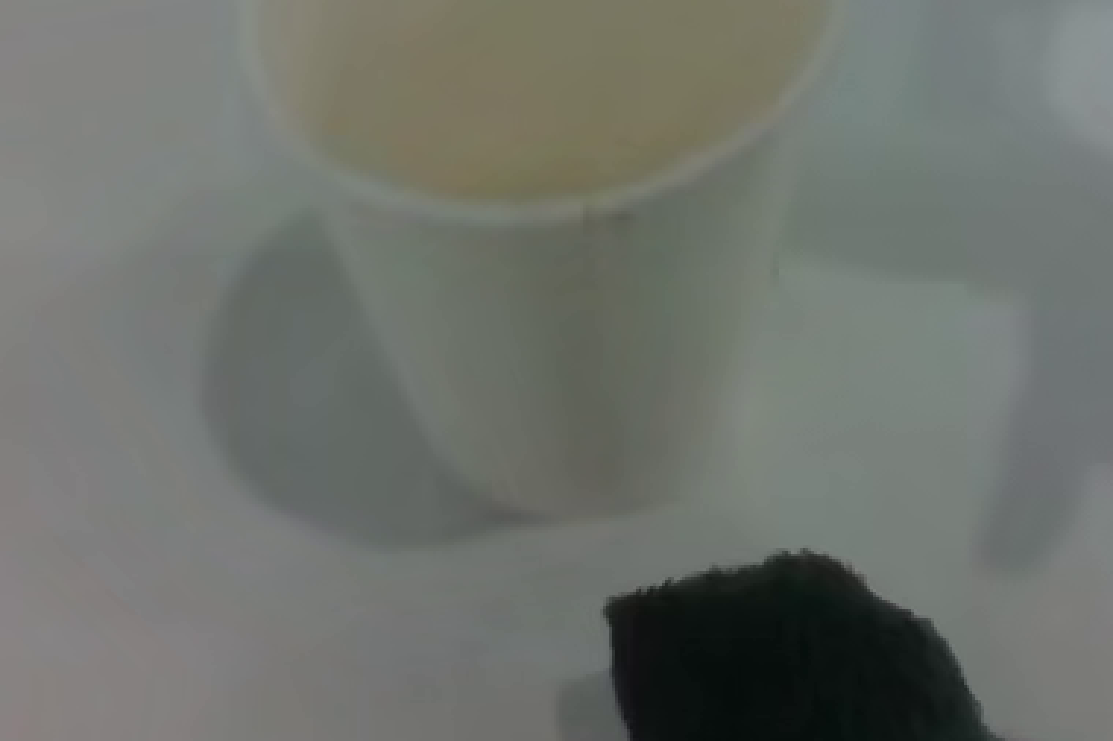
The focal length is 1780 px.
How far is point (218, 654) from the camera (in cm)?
24.9
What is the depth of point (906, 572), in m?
0.25
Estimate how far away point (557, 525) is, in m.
0.26
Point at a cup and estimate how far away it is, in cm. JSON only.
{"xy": [555, 235], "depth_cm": 19.3}
